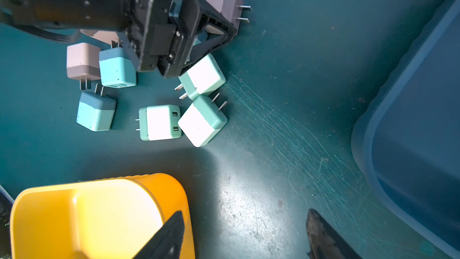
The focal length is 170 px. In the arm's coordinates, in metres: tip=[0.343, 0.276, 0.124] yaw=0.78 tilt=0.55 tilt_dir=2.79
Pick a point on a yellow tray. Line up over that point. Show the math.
Yellow tray: pixel (81, 227)
Spot straight below the gripper: (266, 176)
Error right in the image ≈ -0.301 m
Error up in the image ≈ -0.097 m
Image right, in the arm's axes = (cos(yaw), sin(yaw)) = (cos(0.78), sin(0.78)) = (0.711, 0.703)
Image up, in the arm's axes = (-sin(yaw), cos(yaw)) = (-0.703, 0.711)
Move = error right * image right + error up * image up = -0.301 * (0.711, 0.703) + (-0.097) * (-0.703, 0.711) = (-0.146, -0.281) m
Goal = tip + move = (0.343, 0.276) + (-0.146, -0.281) = (0.197, -0.005) m
Length of the move = sqrt((-0.146)^2 + (-0.281)^2) = 0.317 m
Already lined up (within 0.02 m)? 0.317 >= 0.02, so no
